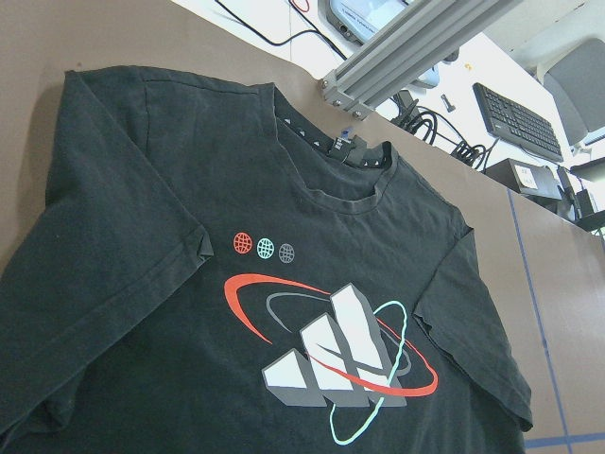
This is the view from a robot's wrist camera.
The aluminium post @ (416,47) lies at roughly 443 millimetres from the camera.
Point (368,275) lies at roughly 457 millimetres from the camera.
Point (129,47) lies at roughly 372 millimetres from the camera.
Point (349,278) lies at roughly 437 millimetres from the camera.
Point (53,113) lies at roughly 312 millimetres from the camera.
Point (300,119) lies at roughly 470 millimetres from the camera.
